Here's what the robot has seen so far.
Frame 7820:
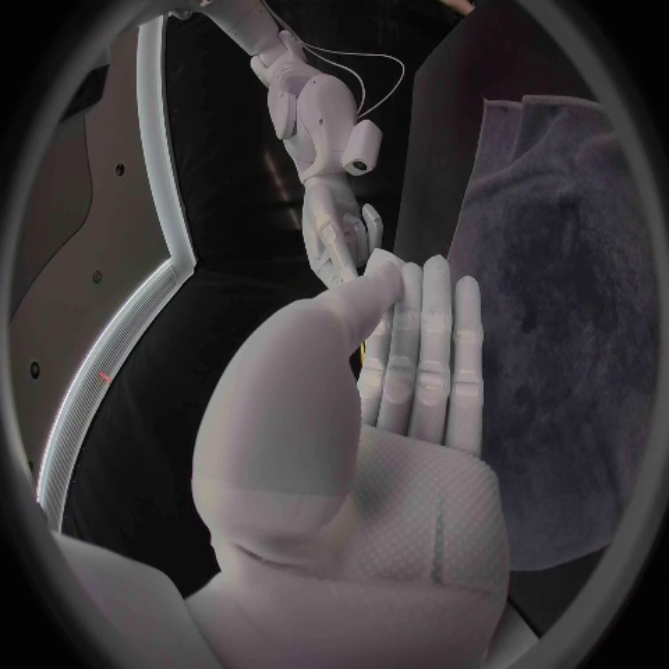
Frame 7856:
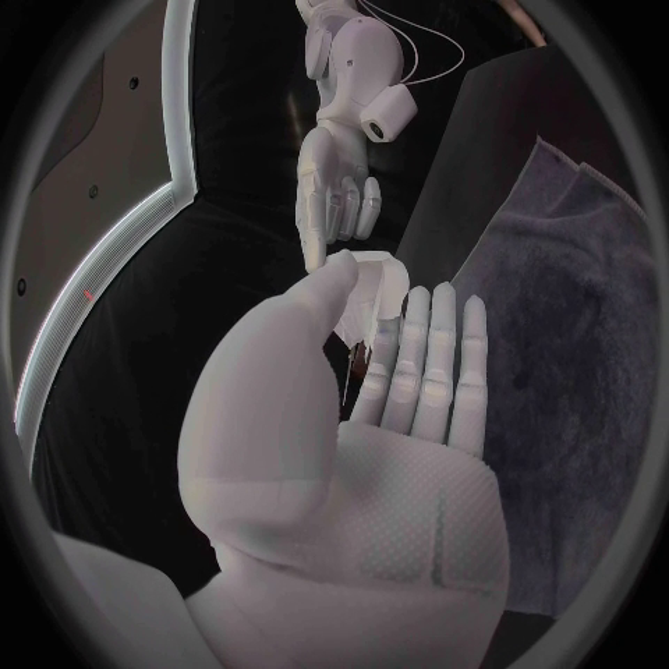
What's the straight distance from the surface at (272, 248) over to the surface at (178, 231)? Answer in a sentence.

I'd say 77.1 cm.

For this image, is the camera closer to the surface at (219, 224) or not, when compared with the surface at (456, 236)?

No.

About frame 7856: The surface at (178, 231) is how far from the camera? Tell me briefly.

Close to 101.2 cm.

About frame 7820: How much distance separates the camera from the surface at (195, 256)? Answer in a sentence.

I'd say 133.7 cm.

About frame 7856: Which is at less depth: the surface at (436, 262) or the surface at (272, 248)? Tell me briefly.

Going with the surface at (436, 262).

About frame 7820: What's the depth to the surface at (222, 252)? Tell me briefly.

131.9 cm or so.

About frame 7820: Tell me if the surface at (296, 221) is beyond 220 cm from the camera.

No.

